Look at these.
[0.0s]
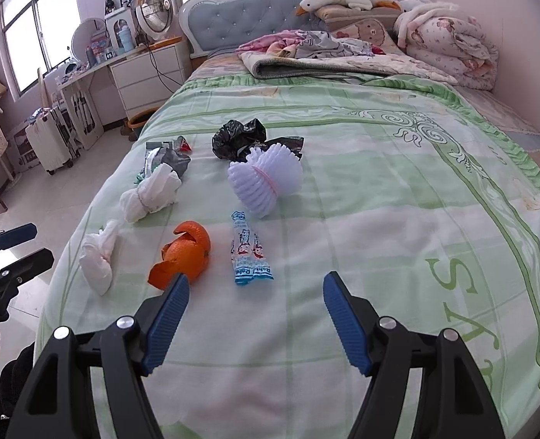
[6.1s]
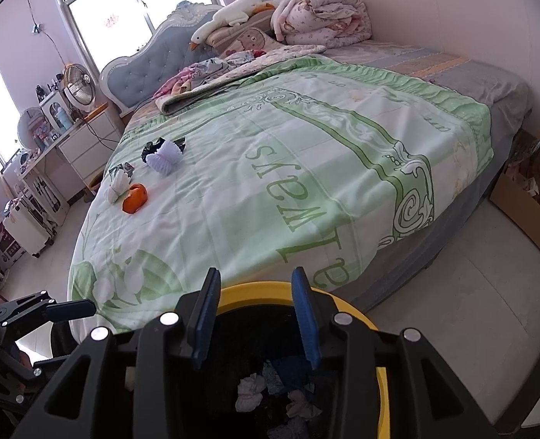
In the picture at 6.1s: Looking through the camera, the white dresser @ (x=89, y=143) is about 1.55m away.
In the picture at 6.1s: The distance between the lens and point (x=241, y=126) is 0.55m.
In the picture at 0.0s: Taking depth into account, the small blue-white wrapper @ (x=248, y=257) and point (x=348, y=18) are 1.61m apart.
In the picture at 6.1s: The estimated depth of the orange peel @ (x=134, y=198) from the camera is 0.40m.
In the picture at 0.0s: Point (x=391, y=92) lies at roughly 0.56m from the camera.
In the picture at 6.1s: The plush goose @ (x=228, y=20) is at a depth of 1.39m.
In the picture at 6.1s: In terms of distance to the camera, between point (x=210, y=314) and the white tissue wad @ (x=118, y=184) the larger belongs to the white tissue wad @ (x=118, y=184).
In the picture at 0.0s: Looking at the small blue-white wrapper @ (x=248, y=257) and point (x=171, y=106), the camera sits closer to the small blue-white wrapper @ (x=248, y=257).
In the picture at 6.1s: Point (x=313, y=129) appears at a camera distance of 0.44m.
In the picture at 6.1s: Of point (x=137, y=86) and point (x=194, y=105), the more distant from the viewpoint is point (x=137, y=86).
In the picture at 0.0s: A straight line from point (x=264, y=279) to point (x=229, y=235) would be 0.06m long.
